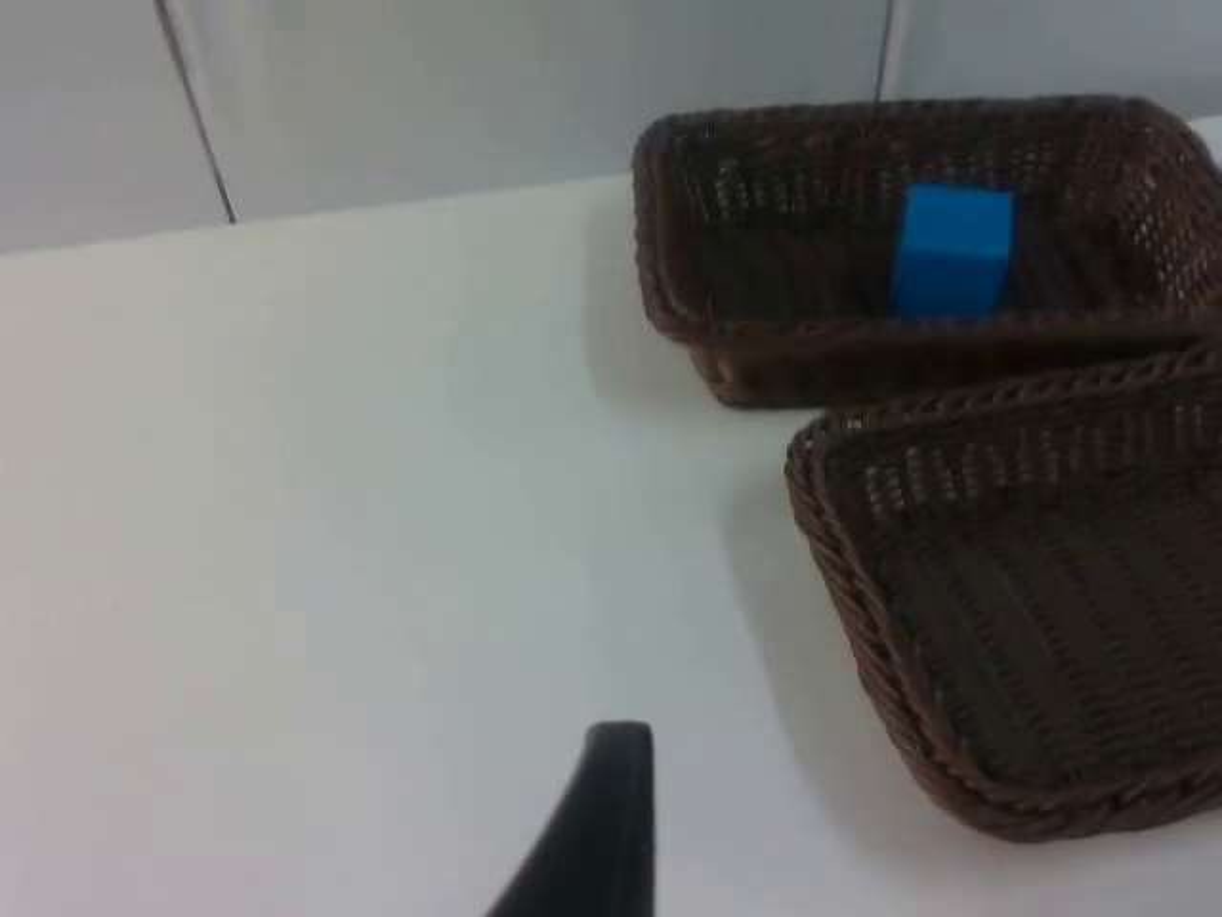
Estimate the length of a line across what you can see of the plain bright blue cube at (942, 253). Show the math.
Actual size ≈ 5.1 cm
Opposite edges: (897, 249), (1009, 260)
Size in pixels = √((1009 − 897)² + (260 − 249)²) = 113 px
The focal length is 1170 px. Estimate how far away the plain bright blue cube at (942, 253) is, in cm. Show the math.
Distance = focal length × actual size / size in pixels = 1170 × 5.1 / 113 = 52.8 cm
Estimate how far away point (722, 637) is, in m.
0.490
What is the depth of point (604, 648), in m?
0.487
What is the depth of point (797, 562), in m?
0.515
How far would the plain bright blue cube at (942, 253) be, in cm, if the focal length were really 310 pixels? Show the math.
Distance = focal length × actual size / size in pixels = 310 × 5.1 / 113 = 14.0 cm
